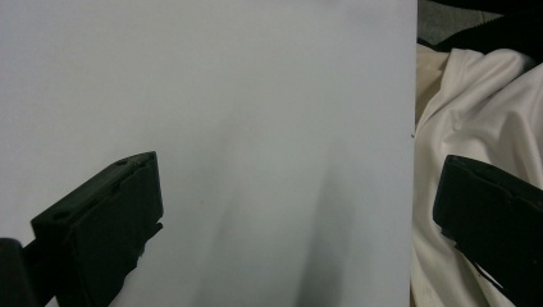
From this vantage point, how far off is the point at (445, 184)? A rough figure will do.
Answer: 0.08 m
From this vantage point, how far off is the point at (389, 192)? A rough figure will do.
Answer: 0.16 m
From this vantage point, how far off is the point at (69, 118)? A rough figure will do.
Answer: 0.15 m
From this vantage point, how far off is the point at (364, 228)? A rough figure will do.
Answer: 0.14 m
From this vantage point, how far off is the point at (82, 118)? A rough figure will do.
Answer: 0.15 m
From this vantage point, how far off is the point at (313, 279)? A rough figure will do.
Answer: 0.13 m
